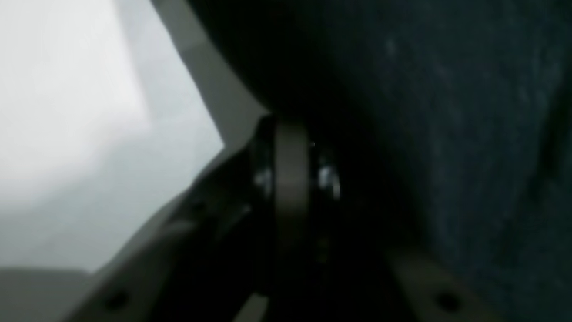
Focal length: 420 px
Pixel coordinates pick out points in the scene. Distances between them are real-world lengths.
**Please compute the straight-line distance between point (119,146) and point (83,249). Roughly is fine. Reply in plain English.**
That's roughly 3 cm.

**Please compute the straight-line distance between point (5,46) and point (8,216). Roughly is fine. Reply in plain English.**
That's roughly 4 cm.

**Please compute the straight-line distance between point (0,28) and point (110,179). Roughly is fine. Reply in plain English.**
That's roughly 4 cm.

**Find the depth of point (83,249). Roughly is fine. Reply in plain English.**
I'd say 11 cm.

**distance from camera to point (110,179)? Roughly is fine. Reply in plain English.**
Estimated at 11 cm.

**From where this photo was taken, how far away is point (0,28)? Roughly is fine. Reply in plain English.**
Depth: 10 cm.

